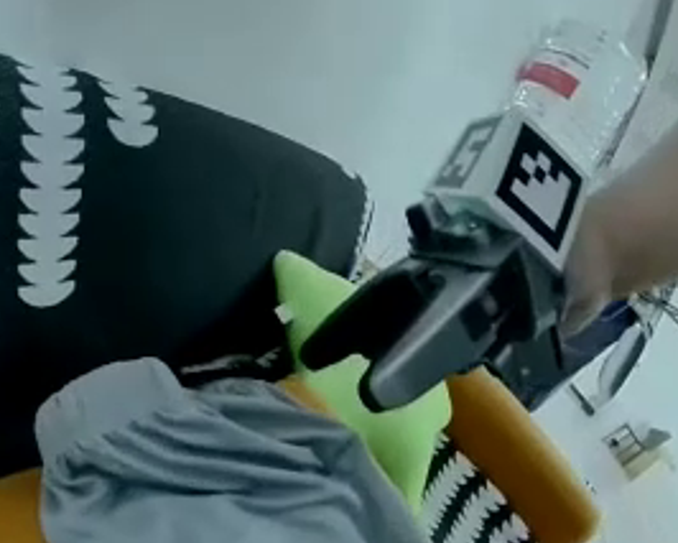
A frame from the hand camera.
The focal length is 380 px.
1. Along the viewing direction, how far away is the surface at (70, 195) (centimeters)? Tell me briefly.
The estimated depth of the surface at (70, 195) from the camera is 23.2 centimeters.
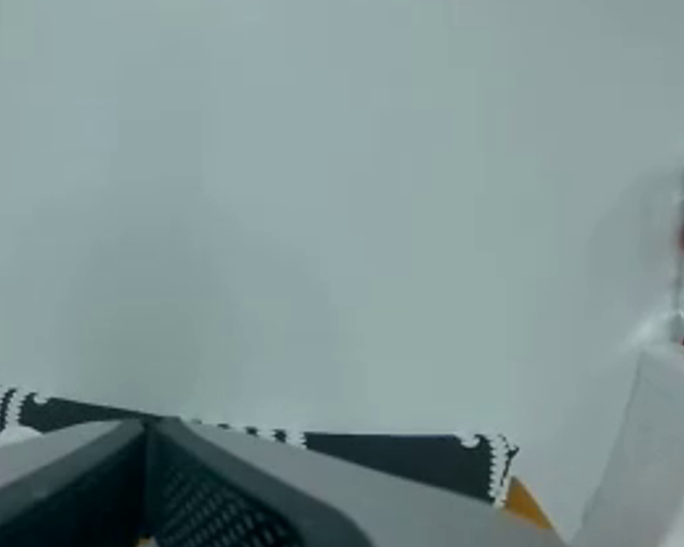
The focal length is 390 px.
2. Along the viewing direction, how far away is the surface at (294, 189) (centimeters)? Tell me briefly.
The estimated depth of the surface at (294, 189) from the camera is 86.8 centimeters.
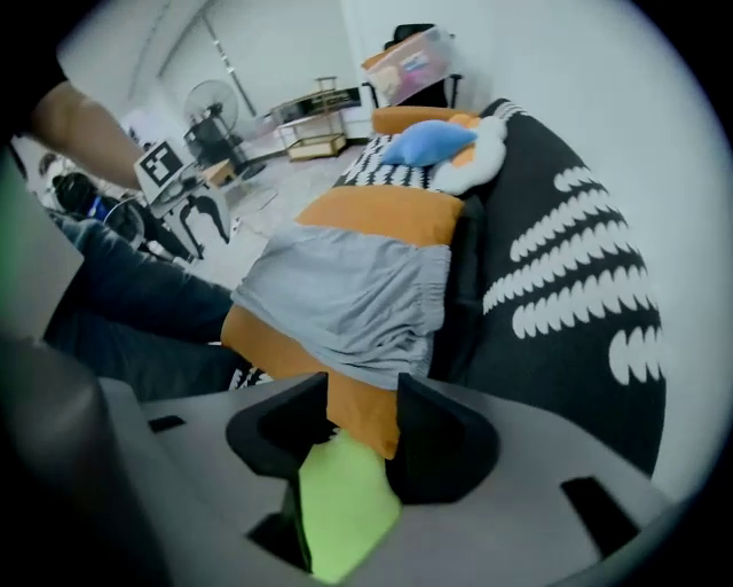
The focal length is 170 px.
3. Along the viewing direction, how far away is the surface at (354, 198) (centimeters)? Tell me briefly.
The estimated depth of the surface at (354, 198) from the camera is 37.7 centimeters.
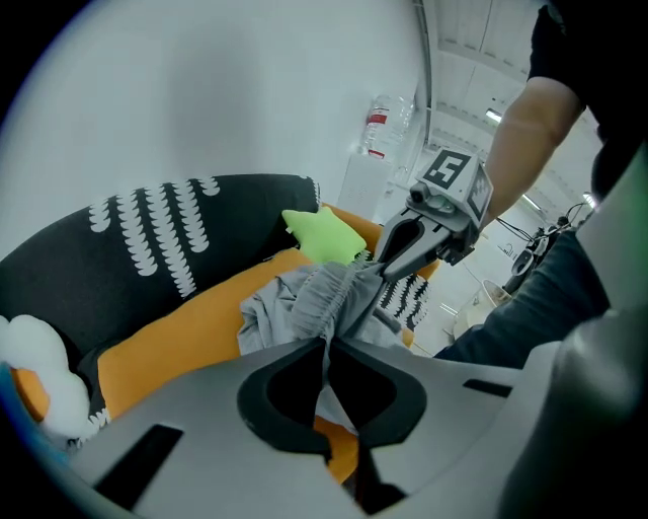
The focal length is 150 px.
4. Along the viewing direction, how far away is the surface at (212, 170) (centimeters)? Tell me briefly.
The estimated depth of the surface at (212, 170) from the camera is 35.3 centimeters.
